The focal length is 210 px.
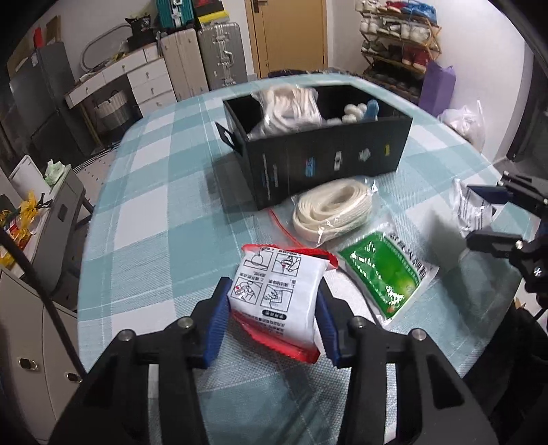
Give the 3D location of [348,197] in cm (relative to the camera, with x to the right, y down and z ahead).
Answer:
(6.4, -2.5, 17.0)

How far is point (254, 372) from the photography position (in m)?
0.113

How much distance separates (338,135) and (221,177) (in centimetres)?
13.5

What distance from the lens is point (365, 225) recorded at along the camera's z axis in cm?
17.3

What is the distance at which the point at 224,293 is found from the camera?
0.339 ft

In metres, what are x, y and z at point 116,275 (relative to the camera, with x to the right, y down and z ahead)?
(-0.153, 0.047, 0.161)

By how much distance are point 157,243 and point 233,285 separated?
0.116m

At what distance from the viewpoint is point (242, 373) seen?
0.112 metres

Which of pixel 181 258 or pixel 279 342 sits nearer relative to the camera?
pixel 279 342

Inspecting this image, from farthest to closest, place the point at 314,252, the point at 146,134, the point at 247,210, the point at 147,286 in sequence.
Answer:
the point at 146,134 > the point at 247,210 > the point at 147,286 > the point at 314,252

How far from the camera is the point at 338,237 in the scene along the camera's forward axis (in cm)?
16.6

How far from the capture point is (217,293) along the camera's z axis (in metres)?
0.101

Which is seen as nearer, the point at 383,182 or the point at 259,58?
the point at 383,182

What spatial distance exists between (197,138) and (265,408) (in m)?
0.345

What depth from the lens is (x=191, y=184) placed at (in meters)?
0.227

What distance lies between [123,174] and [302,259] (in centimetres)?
31.4

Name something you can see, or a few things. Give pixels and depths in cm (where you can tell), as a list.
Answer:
- counter (144, 205): 21.5 cm
- green sachet (387, 270): 13.5 cm
- bagged white rope (291, 106)
- black box (328, 161): 17.4 cm

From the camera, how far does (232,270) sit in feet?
0.525
